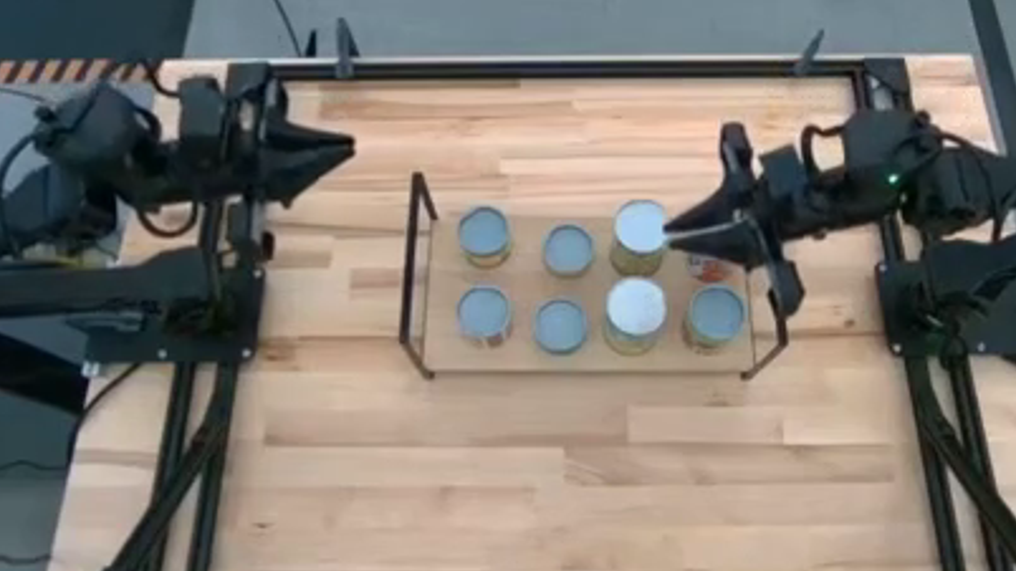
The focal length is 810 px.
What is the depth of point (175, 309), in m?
0.898
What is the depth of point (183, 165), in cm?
67.3
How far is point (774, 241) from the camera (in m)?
0.715
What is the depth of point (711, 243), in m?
0.715
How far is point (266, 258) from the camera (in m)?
0.664
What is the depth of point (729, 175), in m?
0.726
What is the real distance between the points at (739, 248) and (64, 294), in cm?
69.6
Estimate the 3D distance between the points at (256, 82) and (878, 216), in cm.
56.5
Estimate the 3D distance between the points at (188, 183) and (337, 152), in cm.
12.8
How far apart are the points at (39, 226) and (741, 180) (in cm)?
60.9
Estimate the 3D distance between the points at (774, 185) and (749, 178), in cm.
6.8
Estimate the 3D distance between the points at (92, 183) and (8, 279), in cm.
26.4
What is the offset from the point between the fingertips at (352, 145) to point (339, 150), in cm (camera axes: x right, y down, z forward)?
-0.9, 0.5, -0.9
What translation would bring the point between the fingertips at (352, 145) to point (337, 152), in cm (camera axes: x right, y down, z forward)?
-1.0, 0.7, -1.0
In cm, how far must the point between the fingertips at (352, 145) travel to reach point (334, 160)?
2.0
